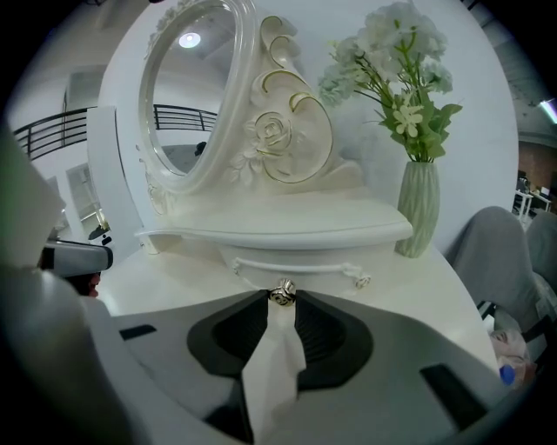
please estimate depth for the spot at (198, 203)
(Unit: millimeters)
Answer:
303 millimetres
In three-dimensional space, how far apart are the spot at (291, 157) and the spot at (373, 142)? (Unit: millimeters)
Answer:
117 millimetres
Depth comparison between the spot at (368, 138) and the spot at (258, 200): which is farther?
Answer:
the spot at (258, 200)
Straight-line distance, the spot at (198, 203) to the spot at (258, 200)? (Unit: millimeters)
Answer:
188 millimetres
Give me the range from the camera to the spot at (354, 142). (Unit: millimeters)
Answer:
145 millimetres
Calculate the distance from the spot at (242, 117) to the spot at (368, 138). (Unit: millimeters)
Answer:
193 millimetres
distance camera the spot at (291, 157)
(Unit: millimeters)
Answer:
178 millimetres
